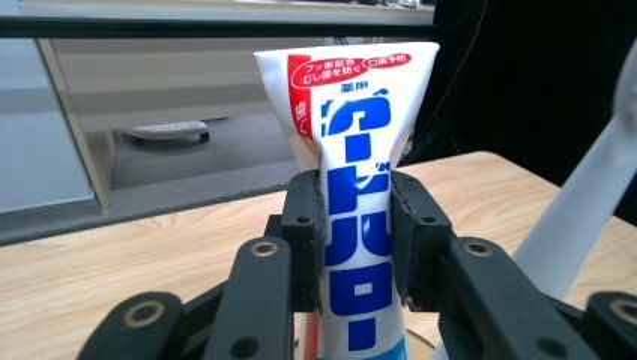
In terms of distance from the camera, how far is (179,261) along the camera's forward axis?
0.291 metres

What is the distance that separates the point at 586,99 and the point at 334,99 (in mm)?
1253

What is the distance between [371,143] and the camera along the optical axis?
0.092 metres

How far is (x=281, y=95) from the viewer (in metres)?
0.095

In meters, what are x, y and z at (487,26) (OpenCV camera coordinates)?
(0.579, -0.530, 1.110)

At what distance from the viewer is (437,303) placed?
0.258 ft

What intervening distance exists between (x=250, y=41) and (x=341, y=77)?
1.185 metres

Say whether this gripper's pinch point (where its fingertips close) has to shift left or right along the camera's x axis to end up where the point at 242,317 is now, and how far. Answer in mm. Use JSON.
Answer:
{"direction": "left", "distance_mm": 22}

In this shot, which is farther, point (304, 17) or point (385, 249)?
point (304, 17)

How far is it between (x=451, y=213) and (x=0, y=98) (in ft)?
3.978

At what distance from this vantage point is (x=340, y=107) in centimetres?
9.1

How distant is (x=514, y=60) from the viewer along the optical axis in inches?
48.43

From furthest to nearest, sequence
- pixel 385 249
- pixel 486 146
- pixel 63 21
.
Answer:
pixel 486 146 > pixel 63 21 > pixel 385 249

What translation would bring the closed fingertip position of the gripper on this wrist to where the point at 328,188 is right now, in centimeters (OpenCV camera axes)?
(-0.7, -0.5, -2.3)

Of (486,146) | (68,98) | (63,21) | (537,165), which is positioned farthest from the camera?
(486,146)

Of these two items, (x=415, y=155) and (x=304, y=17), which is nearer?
(x=304, y=17)

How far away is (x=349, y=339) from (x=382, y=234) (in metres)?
0.030

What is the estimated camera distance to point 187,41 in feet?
3.497

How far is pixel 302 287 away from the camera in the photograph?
7.8cm

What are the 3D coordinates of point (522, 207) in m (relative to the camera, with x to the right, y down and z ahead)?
(0.251, 0.034, 0.399)

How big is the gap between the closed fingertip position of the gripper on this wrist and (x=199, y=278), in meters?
0.212

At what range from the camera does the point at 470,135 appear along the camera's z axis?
138.4cm

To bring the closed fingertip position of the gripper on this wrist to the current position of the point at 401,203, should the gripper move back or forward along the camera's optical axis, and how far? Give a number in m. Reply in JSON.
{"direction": "back", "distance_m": 0.029}

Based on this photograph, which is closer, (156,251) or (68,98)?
(156,251)

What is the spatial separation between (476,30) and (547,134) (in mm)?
434

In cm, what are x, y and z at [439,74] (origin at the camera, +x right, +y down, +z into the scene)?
(46.6, -41.0, 125.6)
